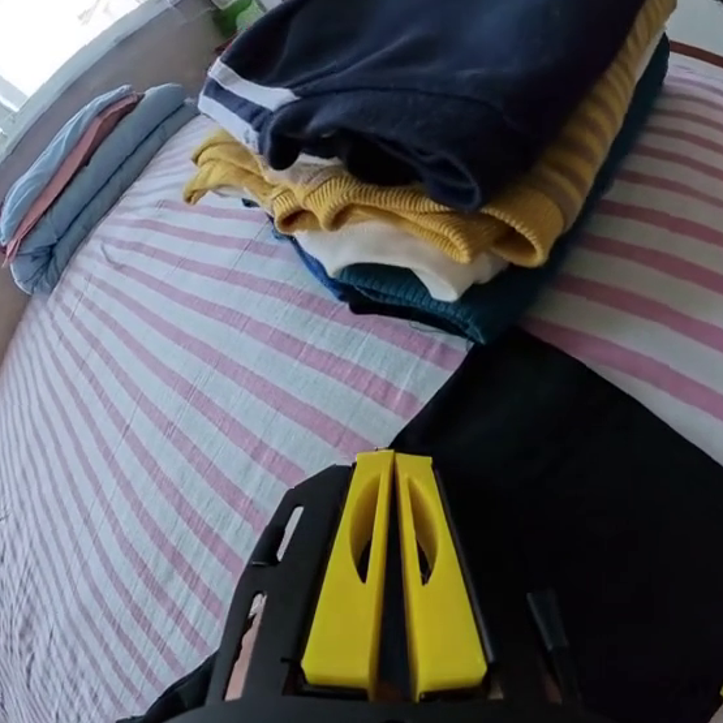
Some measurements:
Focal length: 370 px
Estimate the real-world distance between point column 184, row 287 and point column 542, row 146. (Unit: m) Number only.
0.360
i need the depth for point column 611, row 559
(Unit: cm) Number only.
11.3
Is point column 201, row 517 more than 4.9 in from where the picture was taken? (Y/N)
Y
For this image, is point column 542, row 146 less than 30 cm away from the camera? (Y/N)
Y
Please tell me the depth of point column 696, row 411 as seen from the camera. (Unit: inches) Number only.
5.1
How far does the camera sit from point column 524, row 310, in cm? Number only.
17.7
